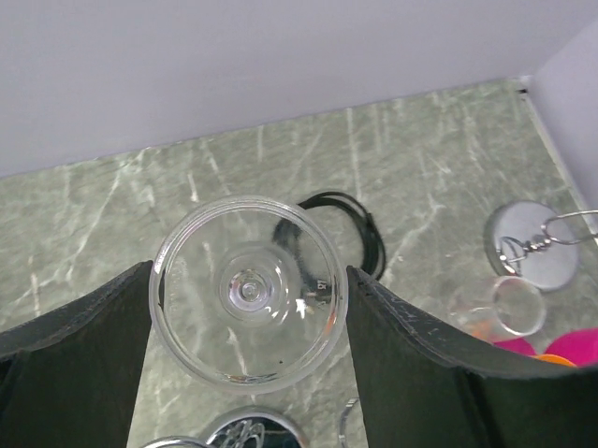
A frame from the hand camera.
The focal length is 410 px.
I'd like the distance from the camera to point (338, 181).
Answer: 61.5 centimeters
Which is nearest the camera out of point (343, 82) and point (367, 24)?
Answer: point (367, 24)
distance from camera to point (25, 61)?
Answer: 36.8 centimeters
